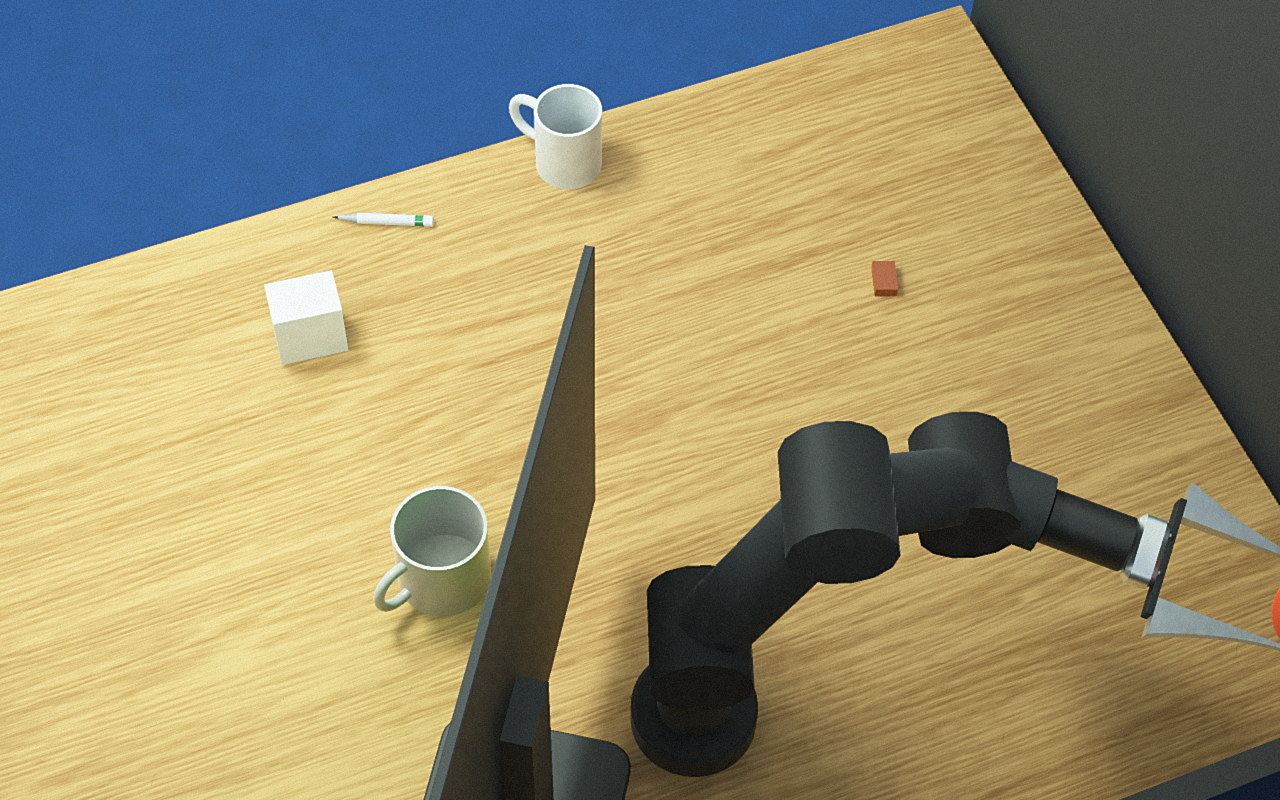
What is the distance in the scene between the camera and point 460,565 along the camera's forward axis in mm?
2004

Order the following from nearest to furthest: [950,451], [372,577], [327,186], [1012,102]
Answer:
[950,451]
[372,577]
[1012,102]
[327,186]

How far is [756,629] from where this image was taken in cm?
180.7

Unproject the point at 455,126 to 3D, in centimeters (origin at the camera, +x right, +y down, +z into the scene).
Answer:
(-28.4, -42.0, 349.4)

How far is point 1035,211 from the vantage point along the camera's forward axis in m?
2.337

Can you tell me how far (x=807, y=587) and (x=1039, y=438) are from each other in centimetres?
51.5

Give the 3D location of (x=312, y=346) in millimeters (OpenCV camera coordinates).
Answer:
(-318, -52, 2208)

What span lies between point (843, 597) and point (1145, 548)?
32.1 cm

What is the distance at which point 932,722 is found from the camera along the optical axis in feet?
6.637

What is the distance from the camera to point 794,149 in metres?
2.377

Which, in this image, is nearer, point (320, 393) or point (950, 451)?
point (950, 451)

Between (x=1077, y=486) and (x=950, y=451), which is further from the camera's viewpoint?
(x=1077, y=486)

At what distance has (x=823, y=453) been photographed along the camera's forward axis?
5.517ft

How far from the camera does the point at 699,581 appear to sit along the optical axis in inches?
73.55

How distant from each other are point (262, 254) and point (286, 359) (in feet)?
0.452

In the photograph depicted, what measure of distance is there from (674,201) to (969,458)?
23.34 inches

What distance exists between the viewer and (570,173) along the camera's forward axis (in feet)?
7.618
